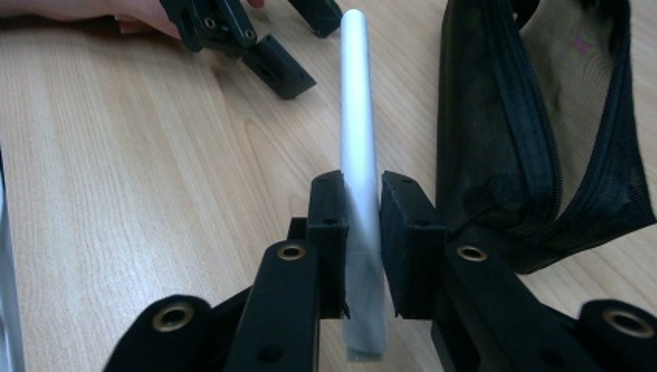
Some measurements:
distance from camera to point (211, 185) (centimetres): 17.9
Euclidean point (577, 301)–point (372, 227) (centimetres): 12.8
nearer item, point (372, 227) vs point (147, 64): point (372, 227)
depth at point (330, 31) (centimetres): 24.8
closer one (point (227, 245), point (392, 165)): point (227, 245)
